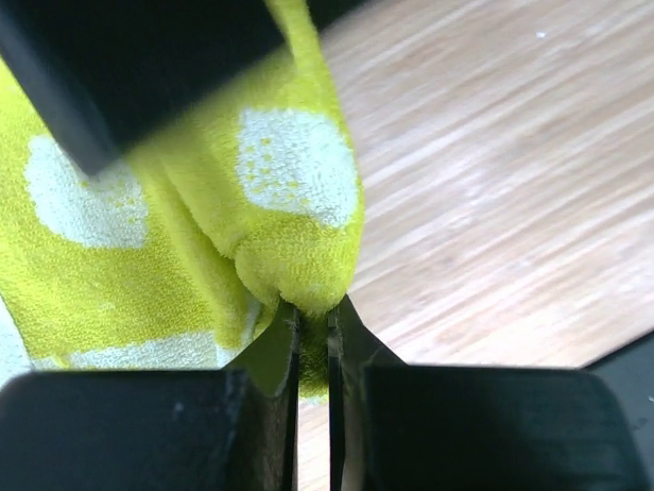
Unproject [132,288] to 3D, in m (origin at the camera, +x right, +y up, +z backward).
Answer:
(-0.064, -0.014, -0.137)

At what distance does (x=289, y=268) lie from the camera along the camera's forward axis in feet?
0.378

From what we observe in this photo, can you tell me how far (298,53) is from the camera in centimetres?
10.9

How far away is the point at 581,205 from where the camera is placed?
16.6cm

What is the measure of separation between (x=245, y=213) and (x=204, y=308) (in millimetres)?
46

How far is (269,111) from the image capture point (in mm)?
110

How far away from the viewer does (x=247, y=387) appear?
0.123 ft

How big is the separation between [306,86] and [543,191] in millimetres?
105

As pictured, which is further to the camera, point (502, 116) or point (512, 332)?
point (512, 332)

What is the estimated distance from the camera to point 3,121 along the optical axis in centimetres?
11.8

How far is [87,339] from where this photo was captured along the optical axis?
5.45 inches

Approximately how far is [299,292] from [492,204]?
8.8cm

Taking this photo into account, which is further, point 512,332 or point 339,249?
point 512,332

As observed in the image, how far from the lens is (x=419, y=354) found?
17.8cm

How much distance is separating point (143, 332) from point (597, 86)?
0.184 m

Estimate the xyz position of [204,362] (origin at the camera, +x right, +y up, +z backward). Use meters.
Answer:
(-0.045, -0.043, -0.151)

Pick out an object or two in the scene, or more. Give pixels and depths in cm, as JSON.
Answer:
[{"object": "yellow towel", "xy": [296, 196], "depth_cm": 11.3}]

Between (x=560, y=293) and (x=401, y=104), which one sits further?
(x=560, y=293)
